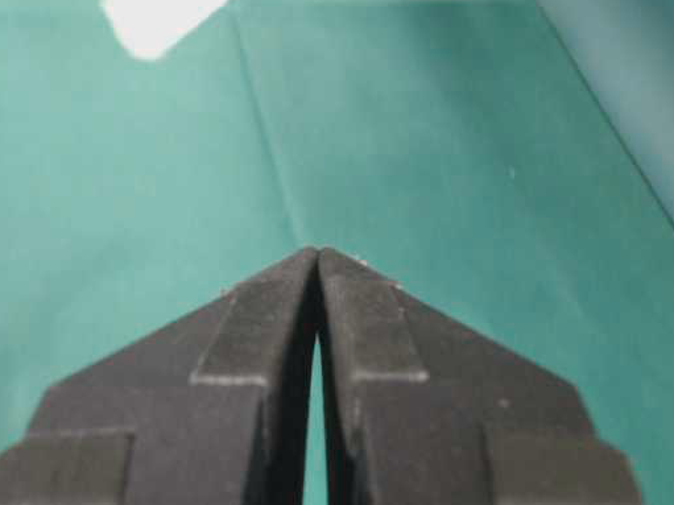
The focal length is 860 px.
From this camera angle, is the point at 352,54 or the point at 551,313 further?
the point at 352,54

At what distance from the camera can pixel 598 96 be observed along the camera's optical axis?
54.4cm

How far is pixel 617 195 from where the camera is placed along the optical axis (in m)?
0.493

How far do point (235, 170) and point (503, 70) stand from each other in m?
0.202

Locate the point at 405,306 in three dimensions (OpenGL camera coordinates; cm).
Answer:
(0.9, -0.7, -10.9)

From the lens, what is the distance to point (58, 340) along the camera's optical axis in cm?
35.9

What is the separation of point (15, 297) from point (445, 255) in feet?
0.677

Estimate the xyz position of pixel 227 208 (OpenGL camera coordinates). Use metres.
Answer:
(-0.054, 0.022, -0.424)

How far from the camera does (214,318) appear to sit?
0.338ft

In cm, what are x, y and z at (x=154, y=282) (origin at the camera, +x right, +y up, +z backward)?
(-8.3, -1.4, -38.8)

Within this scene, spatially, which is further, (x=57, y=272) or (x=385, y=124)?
(x=385, y=124)

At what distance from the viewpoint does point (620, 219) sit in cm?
48.0

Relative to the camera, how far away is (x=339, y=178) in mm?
454

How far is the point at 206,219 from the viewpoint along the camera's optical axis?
1.368 ft

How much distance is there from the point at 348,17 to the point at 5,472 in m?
0.508

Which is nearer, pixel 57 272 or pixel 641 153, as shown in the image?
pixel 57 272

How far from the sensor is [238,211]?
0.424 m

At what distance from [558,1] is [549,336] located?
0.267 m

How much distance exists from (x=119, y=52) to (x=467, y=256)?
0.224 metres

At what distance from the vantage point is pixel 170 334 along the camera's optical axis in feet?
0.317

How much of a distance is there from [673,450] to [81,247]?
285 mm
